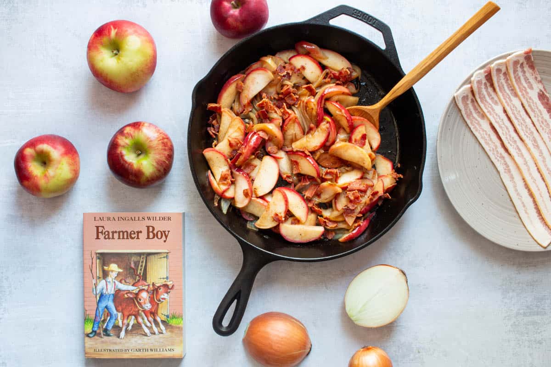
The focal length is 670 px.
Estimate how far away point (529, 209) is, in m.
0.88
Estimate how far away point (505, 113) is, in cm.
88.6
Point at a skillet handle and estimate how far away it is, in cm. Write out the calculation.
Location: (239, 290)
Edge pixels: (220, 334), (258, 250)
Span in the image = sqrt((258 - 220)^2 + (334 - 250)^2) = 92 px
True span ≈ 11.8 cm
Depth = focal length * true span / span in the image = 670 * 11.8 / 92 = 85.9 cm
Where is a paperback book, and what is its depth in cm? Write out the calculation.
Location: (134, 286)
Edge pixels: (132, 213), (135, 357)
Span in the image = sqrt((135 - 132)^2 + (357 - 213)^2) = 144 px
True span ≈ 19.3 cm
Depth = focal length * true span / span in the image = 670 * 19.3 / 144 = 89.8 cm
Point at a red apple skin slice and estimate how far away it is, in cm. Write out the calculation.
Location: (351, 153)
Edge pixels: (331, 146), (371, 162)
Span in the image = sqrt((371 - 331)^2 + (162 - 146)^2) = 43 px
True span ≈ 5.4 cm
Depth = focal length * true span / span in the image = 670 * 5.4 / 43 = 84.1 cm
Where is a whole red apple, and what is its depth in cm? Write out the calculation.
Location: (121, 55)
Edge pixels: (104, 24), (140, 87)
Span in the image = sqrt((140 - 104)^2 + (87 - 24)^2) = 73 px
True span ≈ 9.4 cm
Depth = focal length * true span / span in the image = 670 * 9.4 / 73 = 86.3 cm
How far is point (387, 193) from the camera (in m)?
0.87
